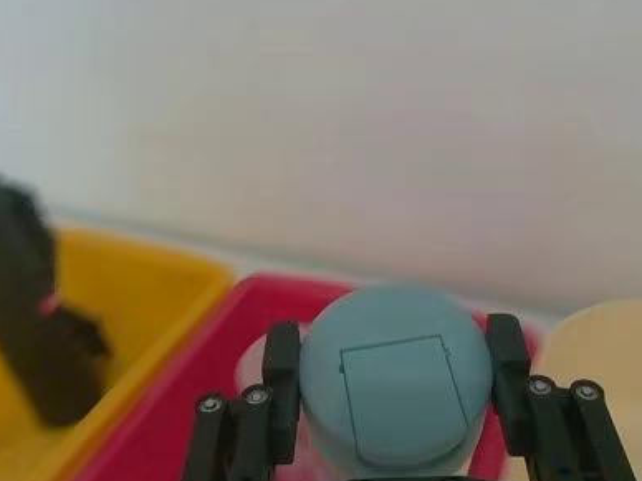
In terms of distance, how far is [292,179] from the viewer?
17.95 inches

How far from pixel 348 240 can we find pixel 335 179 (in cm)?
5.3

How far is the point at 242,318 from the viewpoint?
0.381m

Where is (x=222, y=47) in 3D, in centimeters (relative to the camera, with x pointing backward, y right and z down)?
(-40.8, -6.2, -12.2)

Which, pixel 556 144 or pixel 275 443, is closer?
pixel 275 443

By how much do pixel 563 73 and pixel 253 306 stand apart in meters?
0.215

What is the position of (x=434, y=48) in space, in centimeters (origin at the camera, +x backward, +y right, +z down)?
(-34.0, 6.1, -10.3)

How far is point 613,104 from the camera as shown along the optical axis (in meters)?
0.319

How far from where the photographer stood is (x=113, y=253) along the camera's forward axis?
1.444 feet

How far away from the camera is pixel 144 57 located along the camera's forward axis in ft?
1.467

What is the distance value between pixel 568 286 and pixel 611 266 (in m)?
0.032

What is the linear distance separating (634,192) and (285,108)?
0.215 metres

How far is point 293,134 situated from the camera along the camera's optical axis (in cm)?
42.7

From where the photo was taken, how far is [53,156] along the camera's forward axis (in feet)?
1.893

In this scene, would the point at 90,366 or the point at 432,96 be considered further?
the point at 90,366

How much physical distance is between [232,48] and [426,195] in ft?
0.499

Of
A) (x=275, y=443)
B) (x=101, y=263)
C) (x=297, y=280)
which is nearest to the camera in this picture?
(x=275, y=443)

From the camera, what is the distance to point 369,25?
0.348m

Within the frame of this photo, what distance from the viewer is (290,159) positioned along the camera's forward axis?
443 mm

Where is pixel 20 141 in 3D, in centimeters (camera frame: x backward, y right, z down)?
(-58.7, -26.5, -8.9)

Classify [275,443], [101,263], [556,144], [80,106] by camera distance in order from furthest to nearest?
[80,106] > [101,263] > [556,144] > [275,443]

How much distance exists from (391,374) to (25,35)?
449 mm

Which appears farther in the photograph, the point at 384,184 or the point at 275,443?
the point at 384,184
